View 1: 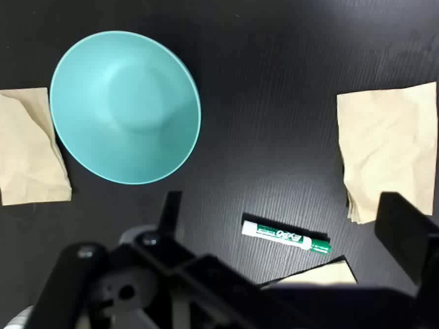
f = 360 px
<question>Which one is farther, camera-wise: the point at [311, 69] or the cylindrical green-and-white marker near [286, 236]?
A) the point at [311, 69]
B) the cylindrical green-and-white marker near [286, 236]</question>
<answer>B) the cylindrical green-and-white marker near [286, 236]</answer>
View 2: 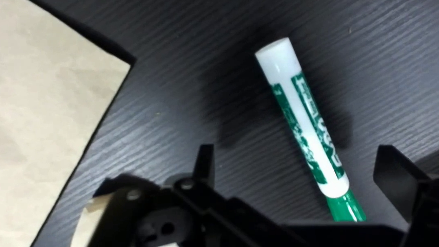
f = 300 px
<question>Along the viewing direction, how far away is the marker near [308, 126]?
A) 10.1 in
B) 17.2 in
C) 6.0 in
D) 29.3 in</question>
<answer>C) 6.0 in</answer>
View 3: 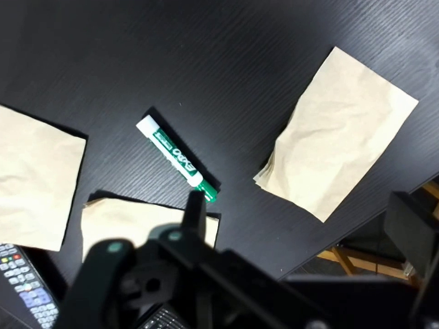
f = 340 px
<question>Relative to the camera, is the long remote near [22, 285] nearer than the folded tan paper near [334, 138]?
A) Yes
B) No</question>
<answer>B) No</answer>
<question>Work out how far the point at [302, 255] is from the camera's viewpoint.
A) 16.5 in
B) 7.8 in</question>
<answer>A) 16.5 in</answer>
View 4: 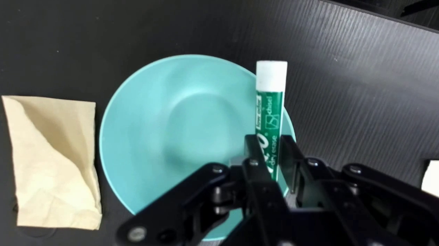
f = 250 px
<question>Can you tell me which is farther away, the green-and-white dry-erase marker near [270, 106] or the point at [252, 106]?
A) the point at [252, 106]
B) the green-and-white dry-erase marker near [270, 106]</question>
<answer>A) the point at [252, 106]</answer>
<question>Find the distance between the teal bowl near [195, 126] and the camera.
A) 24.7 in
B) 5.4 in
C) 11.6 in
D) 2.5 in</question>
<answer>C) 11.6 in</answer>
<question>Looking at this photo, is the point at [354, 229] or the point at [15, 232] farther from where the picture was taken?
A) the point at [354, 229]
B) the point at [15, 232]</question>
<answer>B) the point at [15, 232]</answer>
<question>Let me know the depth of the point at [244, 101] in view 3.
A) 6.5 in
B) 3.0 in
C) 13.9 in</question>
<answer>C) 13.9 in</answer>
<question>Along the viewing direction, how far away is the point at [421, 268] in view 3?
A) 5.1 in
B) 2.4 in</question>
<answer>A) 5.1 in</answer>
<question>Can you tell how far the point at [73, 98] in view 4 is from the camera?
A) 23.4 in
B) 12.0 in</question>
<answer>B) 12.0 in</answer>
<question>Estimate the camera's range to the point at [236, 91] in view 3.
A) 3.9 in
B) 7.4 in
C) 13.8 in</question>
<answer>C) 13.8 in</answer>
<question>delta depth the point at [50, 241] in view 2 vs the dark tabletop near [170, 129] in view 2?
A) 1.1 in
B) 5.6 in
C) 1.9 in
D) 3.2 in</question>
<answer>A) 1.1 in</answer>
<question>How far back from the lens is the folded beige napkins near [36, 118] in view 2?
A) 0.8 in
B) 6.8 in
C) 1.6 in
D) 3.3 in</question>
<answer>B) 6.8 in</answer>
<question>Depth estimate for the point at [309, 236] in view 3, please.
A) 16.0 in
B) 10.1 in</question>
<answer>A) 16.0 in</answer>
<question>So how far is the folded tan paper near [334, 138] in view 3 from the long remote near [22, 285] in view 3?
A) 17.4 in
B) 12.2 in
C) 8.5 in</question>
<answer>A) 17.4 in</answer>
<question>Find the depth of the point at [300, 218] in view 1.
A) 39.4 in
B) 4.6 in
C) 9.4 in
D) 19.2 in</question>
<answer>D) 19.2 in</answer>
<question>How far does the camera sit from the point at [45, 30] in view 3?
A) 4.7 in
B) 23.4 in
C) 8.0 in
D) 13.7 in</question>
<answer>D) 13.7 in</answer>
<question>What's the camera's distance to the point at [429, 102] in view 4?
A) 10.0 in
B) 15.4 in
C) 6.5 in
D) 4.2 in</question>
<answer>A) 10.0 in</answer>
